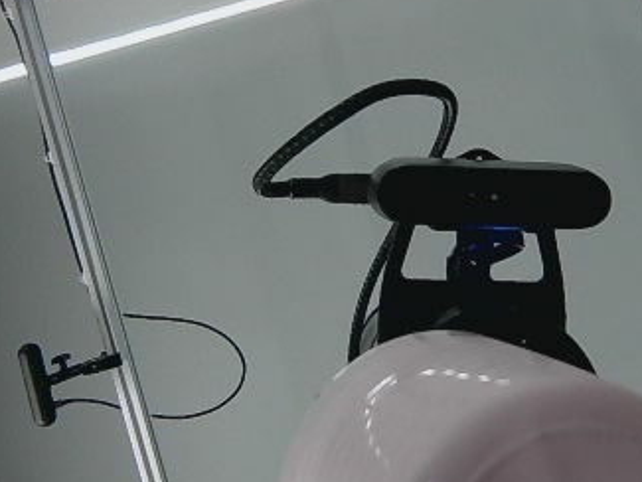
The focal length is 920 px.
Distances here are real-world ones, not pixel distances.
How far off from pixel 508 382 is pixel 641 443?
2.5 centimetres

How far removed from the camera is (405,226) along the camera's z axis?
1.152 feet

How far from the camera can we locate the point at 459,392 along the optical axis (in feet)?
0.515

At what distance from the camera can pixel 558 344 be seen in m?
0.308

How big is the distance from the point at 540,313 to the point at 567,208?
0.144 ft

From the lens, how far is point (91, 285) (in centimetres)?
143.4

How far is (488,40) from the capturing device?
2505 mm

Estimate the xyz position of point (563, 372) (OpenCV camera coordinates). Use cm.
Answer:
(4.2, 2.3, 15.7)

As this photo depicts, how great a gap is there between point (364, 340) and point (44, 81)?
1.124 m

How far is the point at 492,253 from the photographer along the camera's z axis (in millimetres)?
336

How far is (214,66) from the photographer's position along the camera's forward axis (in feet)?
8.508

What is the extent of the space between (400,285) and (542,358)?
0.185 meters

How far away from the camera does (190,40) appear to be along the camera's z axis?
259.7 cm

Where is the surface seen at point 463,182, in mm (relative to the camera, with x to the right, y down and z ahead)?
(52, -21, 333)

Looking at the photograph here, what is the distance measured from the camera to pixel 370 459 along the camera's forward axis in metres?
0.160

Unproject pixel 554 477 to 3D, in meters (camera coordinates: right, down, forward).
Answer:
(0.036, 0.037, 0.142)

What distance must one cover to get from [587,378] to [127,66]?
2.589m
